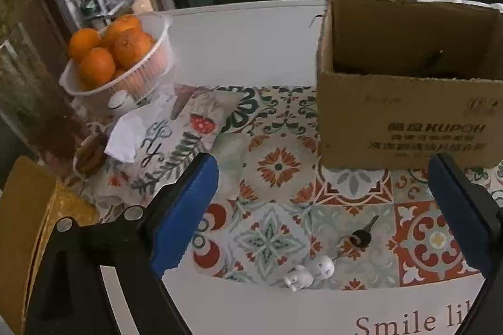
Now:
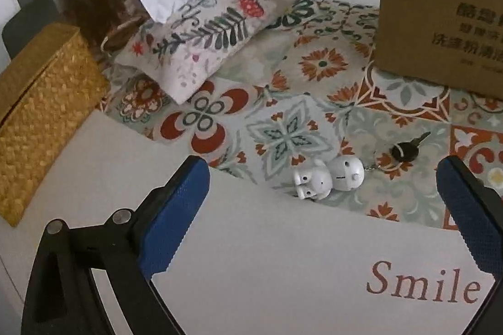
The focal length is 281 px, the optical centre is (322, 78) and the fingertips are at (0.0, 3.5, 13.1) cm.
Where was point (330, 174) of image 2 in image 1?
[310, 273]
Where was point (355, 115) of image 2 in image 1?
[316, 213]
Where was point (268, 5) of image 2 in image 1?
[216, 114]
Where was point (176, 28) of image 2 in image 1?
[146, 166]
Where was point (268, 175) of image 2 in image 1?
[264, 276]
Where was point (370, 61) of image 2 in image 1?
[318, 157]
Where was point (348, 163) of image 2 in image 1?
[321, 264]
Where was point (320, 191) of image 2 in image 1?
[305, 284]
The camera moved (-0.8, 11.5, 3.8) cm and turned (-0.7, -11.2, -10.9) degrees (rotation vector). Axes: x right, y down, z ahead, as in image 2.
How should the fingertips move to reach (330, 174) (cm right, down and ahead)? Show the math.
Same point in image 1: (310, 273)
Lens distortion: too large to triangulate
Depth ≈ 18.6 cm
Right of the camera ≈ 0.6 cm
Down from the camera ≈ 6.6 cm
From the fingertips = (right, down, depth) - fingertips = (0.6, 6.6, 18.6) - (0.0, 3.5, 13.1) = (0.6, 3.1, 5.5) cm
Between the fingers? no
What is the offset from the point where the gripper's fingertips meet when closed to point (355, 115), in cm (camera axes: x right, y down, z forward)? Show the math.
Same point in image 1: (316, 213)
Lens distortion: too large to triangulate
Depth ≈ 25.2 cm
Right of the camera = (x - centre x) × depth / focal length = (355 - 322) × 25.2 / 281 = 3.0 cm
Down from the camera = (y - centre y) × depth / focal length = (115 - 78) × 25.2 / 281 = 3.3 cm
From the fingertips = (right, down, depth) - fingertips = (3.0, 3.3, 25.2) - (0.0, 3.5, 13.1) = (3.0, -0.2, 12.1) cm
Between the fingers? no
